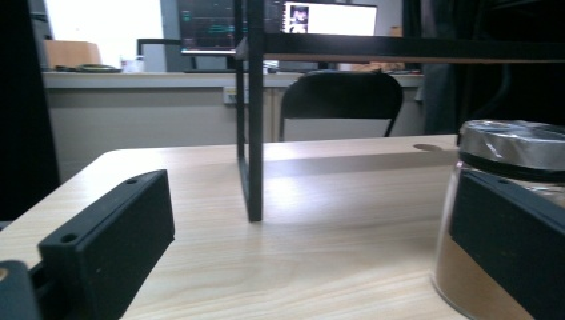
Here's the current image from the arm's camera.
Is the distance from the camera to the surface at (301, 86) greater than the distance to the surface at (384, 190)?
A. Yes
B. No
A

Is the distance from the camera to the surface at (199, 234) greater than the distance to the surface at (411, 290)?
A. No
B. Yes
B

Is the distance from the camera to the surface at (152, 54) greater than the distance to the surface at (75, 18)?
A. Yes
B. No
B

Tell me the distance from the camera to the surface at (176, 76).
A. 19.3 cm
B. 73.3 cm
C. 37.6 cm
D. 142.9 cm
D

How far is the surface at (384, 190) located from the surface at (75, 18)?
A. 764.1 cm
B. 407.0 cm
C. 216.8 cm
B

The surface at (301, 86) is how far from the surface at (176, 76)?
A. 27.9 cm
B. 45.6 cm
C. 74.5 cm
C

